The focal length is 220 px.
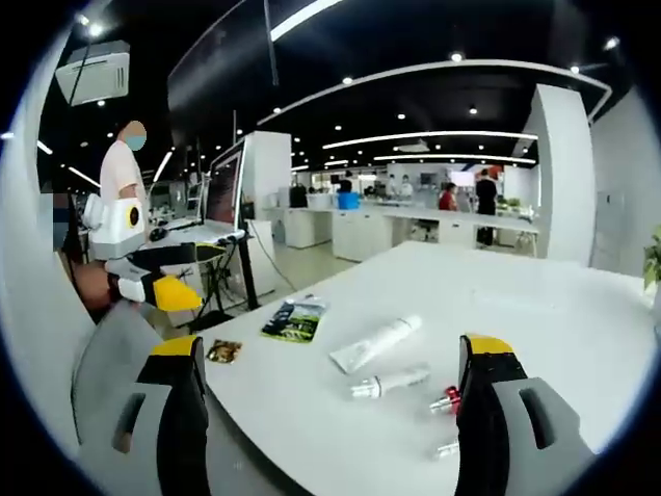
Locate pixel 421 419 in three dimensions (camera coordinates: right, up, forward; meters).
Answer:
(0.119, -0.228, 0.206)

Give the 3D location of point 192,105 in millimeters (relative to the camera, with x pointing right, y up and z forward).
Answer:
(-2412, 2469, 2670)

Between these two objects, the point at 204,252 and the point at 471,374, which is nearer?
the point at 471,374

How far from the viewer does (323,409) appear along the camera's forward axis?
243 millimetres

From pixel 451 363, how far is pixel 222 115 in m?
4.694

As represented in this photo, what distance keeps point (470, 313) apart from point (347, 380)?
34.5 cm

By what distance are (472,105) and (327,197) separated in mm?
3245

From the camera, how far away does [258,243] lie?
6.735 feet

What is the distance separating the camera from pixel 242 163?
0.477 metres

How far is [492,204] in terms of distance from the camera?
129.91 inches

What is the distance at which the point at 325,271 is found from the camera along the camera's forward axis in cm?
288.4

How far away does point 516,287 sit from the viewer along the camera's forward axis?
51.7cm

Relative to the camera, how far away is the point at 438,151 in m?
5.004

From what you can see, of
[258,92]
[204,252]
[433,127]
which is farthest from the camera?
[433,127]

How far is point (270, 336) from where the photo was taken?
407mm

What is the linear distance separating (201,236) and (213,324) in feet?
4.221

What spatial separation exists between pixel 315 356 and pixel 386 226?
277.0 cm

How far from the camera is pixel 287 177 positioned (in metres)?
4.636

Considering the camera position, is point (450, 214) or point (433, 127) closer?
point (450, 214)

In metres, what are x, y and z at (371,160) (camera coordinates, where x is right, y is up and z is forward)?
(1.067, 2.266, 5.336)

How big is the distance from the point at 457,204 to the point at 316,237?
2.805 metres

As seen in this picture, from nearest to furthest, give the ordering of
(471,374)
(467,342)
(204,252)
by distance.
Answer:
(471,374) → (467,342) → (204,252)

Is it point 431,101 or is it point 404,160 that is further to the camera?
point 404,160
